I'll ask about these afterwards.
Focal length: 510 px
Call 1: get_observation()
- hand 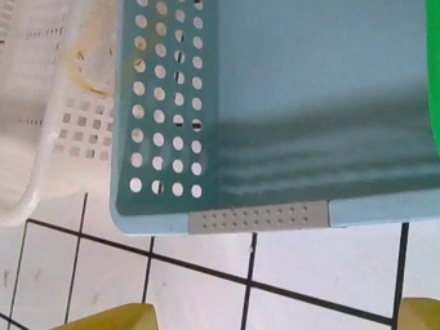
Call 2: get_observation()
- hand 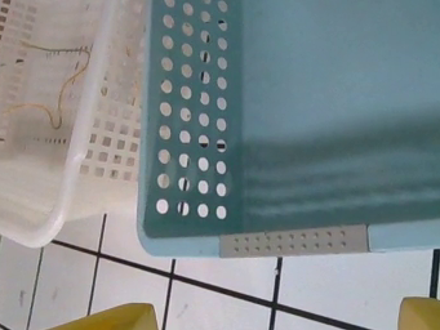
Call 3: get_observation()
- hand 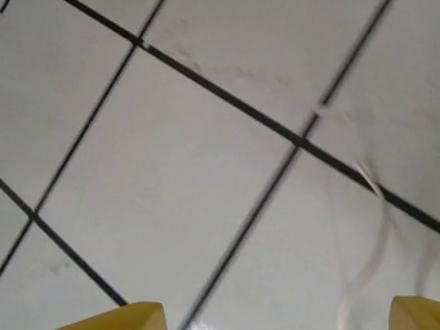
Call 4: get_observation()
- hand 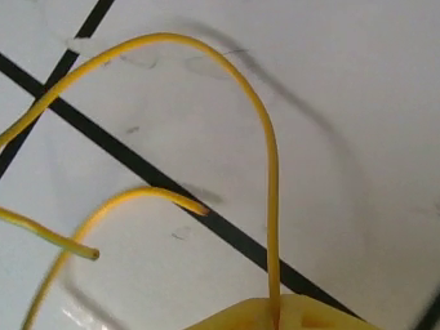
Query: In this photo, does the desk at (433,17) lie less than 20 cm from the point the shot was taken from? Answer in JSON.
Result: {"estimate": true}
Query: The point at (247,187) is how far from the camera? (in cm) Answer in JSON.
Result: {"estimate_cm": 11.0}
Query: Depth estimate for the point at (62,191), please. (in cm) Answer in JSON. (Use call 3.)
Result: {"estimate_cm": 25.4}
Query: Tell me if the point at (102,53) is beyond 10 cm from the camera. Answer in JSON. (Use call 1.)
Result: {"estimate": true}
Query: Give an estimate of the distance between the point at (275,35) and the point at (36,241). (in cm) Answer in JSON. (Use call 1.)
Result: {"estimate_cm": 32.5}
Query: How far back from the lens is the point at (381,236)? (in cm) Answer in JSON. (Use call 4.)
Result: {"estimate_cm": 10.1}
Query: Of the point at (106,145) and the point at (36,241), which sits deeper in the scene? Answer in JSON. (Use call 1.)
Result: {"estimate": "point at (36,241)"}
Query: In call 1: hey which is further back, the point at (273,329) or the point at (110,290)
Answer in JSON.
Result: {"estimate": "point at (110,290)"}
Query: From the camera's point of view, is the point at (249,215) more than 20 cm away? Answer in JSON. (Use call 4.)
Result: {"estimate": false}
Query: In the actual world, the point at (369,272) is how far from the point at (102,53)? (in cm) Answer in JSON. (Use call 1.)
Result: {"estimate_cm": 21.7}
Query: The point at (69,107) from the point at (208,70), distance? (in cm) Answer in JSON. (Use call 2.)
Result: {"estimate_cm": 23.8}
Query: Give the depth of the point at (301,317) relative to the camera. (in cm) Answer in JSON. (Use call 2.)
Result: {"estimate_cm": 30.7}
